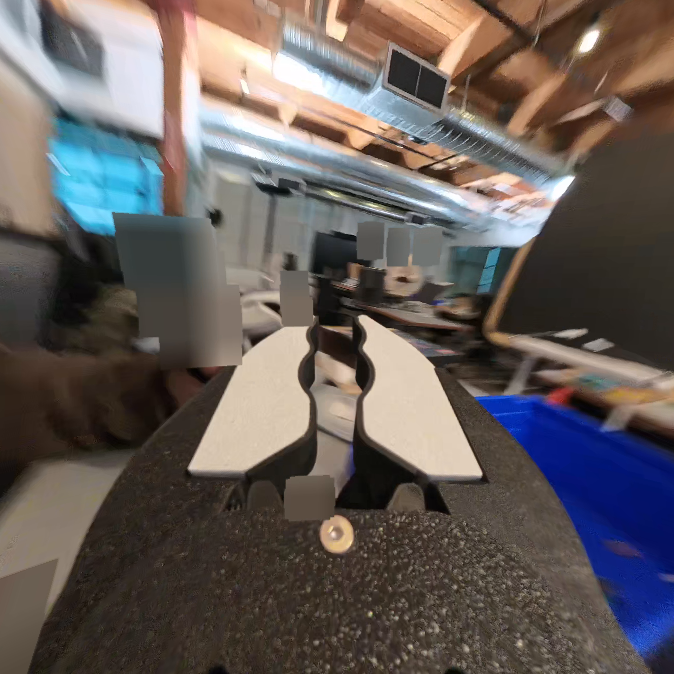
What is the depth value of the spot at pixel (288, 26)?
approximately 2.07 m
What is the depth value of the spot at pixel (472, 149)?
approximately 3.16 m
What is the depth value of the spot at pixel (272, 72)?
approximately 2.41 m
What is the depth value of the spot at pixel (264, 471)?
approximately 0.06 m
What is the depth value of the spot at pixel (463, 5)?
approximately 2.44 m
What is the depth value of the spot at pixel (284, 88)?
approximately 3.82 m
